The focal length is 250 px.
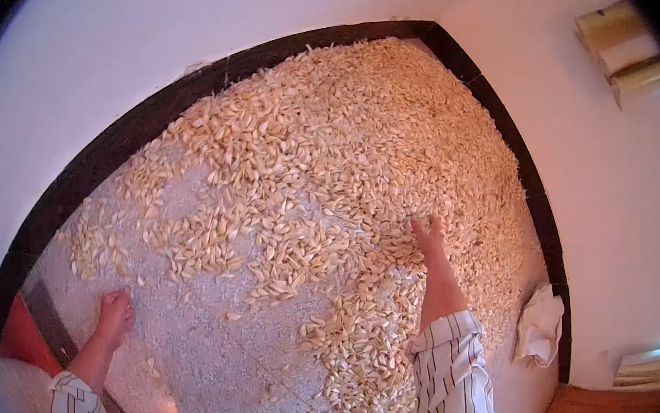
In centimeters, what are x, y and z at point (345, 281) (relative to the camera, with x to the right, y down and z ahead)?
(3.3, 15.6, 49.8)

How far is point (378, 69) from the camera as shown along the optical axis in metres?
0.65

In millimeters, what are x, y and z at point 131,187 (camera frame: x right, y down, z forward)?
(-392, -50, 373)

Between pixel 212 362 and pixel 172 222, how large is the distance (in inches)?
10.94

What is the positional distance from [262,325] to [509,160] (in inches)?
42.67

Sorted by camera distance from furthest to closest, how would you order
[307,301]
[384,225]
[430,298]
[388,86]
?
[388,86]
[384,225]
[307,301]
[430,298]

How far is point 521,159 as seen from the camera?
80.0 cm

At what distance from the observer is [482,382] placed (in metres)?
0.19

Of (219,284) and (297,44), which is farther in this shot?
(297,44)

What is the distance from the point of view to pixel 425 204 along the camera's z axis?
57.9 centimetres

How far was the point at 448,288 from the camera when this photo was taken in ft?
1.15

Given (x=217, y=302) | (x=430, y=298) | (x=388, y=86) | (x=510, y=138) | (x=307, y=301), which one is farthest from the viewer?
(x=510, y=138)

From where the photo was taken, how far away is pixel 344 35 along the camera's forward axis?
55.2cm

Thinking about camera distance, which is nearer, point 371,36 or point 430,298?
point 430,298

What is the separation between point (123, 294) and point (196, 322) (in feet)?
0.50

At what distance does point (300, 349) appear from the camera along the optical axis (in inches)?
17.04

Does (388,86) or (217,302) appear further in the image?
(388,86)

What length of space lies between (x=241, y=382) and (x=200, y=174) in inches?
16.66

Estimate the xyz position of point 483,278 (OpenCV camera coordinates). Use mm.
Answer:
(484, 215, 644)

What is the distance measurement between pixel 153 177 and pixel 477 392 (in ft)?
1.99

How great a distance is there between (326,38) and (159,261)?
0.64m

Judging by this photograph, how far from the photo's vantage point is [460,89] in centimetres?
79.9

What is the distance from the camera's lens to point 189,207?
16.42 inches
